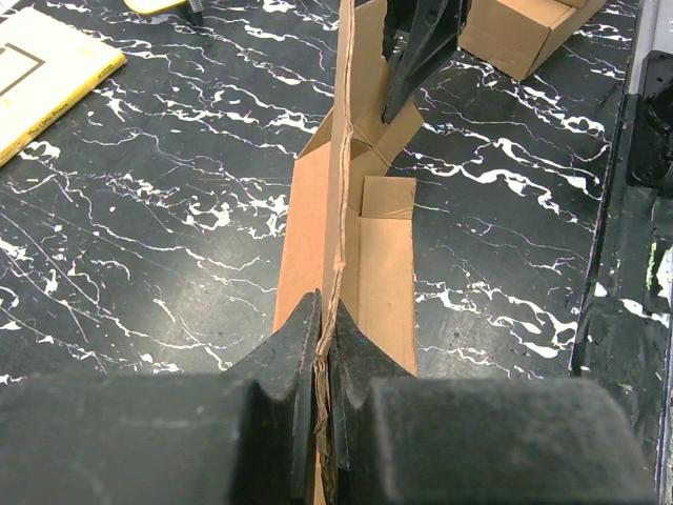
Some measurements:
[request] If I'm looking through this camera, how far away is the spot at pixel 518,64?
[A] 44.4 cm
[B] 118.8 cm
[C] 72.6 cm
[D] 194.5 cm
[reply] [A] 44.4 cm
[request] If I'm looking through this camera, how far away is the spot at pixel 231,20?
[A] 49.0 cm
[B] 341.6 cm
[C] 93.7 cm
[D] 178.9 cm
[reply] [A] 49.0 cm
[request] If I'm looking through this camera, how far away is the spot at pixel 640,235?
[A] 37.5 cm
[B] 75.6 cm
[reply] [A] 37.5 cm
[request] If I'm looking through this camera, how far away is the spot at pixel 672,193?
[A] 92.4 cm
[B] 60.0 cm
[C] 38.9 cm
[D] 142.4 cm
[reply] [C] 38.9 cm
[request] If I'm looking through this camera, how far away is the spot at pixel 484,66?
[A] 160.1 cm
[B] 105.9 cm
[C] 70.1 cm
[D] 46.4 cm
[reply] [D] 46.4 cm
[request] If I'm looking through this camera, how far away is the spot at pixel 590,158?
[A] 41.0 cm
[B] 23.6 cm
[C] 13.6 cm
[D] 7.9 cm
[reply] [A] 41.0 cm
